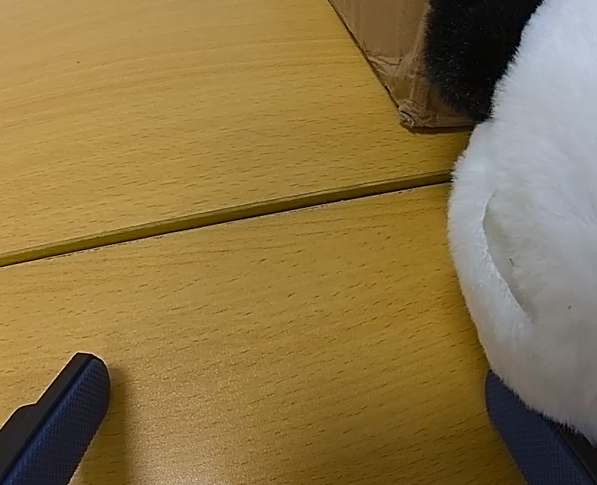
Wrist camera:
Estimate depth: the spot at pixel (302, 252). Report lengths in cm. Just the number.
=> 13.4
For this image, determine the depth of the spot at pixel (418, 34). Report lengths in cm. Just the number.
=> 12.7
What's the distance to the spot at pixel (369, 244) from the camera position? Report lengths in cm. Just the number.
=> 13.5
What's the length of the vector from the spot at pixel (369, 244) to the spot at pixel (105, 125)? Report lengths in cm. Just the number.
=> 11.7
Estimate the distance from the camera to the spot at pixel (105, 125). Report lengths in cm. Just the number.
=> 16.8
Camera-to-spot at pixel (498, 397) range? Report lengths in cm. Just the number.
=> 9.5
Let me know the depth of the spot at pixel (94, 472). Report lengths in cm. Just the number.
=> 9.6
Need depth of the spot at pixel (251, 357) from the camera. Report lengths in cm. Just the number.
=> 11.5
